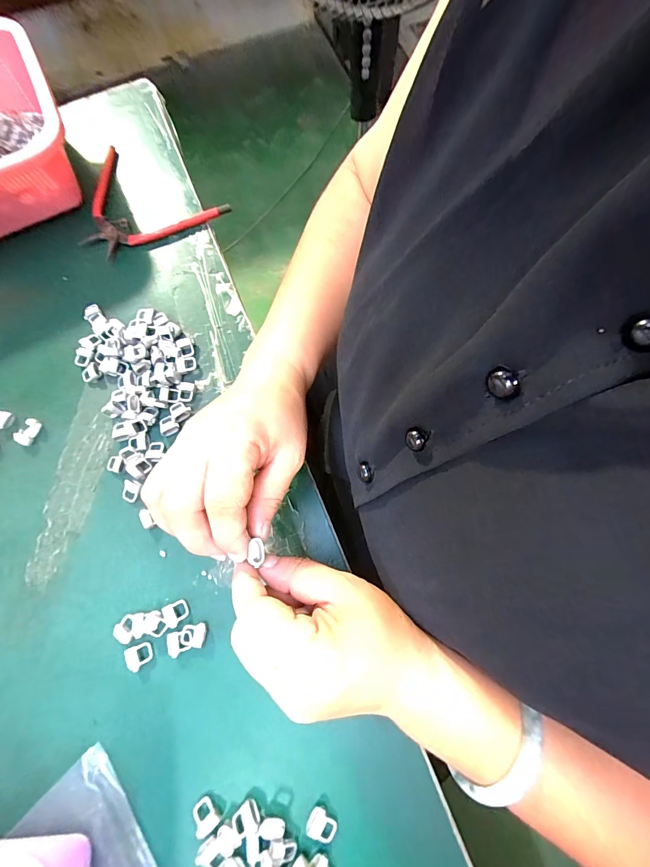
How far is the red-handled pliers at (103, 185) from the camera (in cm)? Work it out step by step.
Edges: (108, 150), (231, 212)
Real size across the view ≈ 14.4 cm
Size in pixels = √((231 − 108)² + (212 − 150)²) = 138 px
Focal length ≈ 360 px
Depth = focal length × real size / size in pixels = 360 × 14.4 / 138 = 37.6 cm
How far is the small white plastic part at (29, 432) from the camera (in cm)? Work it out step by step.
Edges: (37, 420), (18, 444)
Real size across the view ≈ 2.7 cm
Size in pixels = √((37 − 18)² + (444 − 420)²) = 31 px
Depth = focal length × real size / size in pixels = 360 × 2.7 / 31 = 31.4 cm
